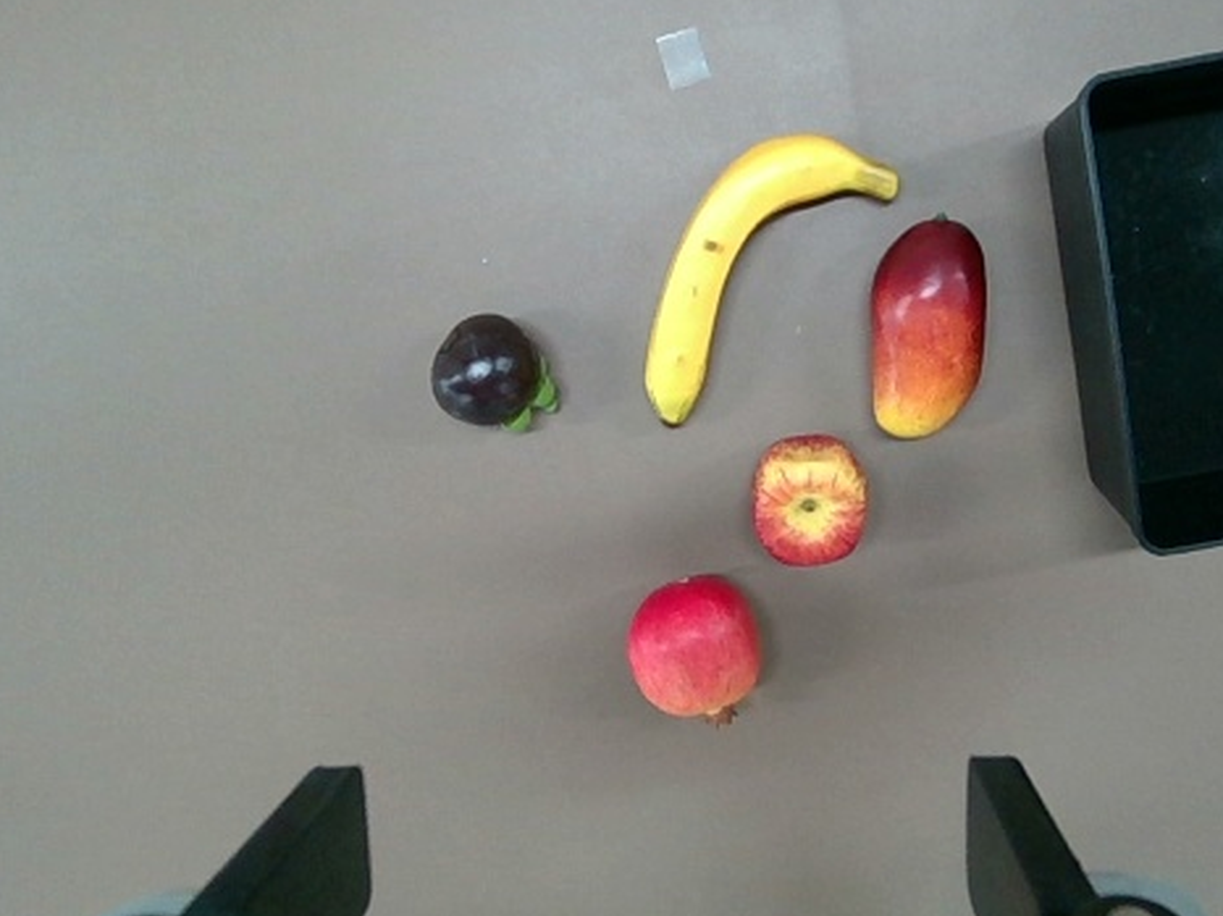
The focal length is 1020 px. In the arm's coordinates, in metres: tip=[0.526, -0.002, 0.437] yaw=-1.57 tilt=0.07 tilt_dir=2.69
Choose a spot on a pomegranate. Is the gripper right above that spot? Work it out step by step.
Pomegranate: pixel (696, 646)
Spot straight below the gripper: (743, 392)
Error right in the picture ≈ -0.025 m
Error up in the picture ≈ -0.131 m
Picture right, in the arm's axes = (cos(yaw), sin(yaw)) = (cos(-1.57), sin(-1.57)) = (0.001, -1.000)
Picture up, in the arm's axes = (-sin(yaw), cos(yaw)) = (1.000, 0.001)
Move = error right * picture right + error up * picture up = -0.025 * (0.001, -1.000) + (-0.131) * (1.000, 0.001) = (-0.131, 0.025) m
Goal = tip + move = (0.526, -0.002) + (-0.131, 0.025) = (0.395, 0.023) m
Distance to move = sqrt((-0.131)^2 + 0.025^2) = 0.133 m
Lined up (within 0.02 m)? 0.133 >= 0.02, so no
